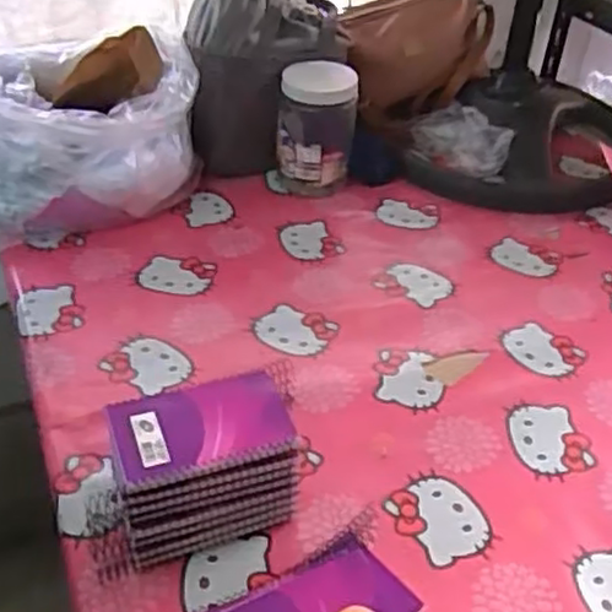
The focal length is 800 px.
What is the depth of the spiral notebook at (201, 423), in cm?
61.9
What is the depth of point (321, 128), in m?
1.03
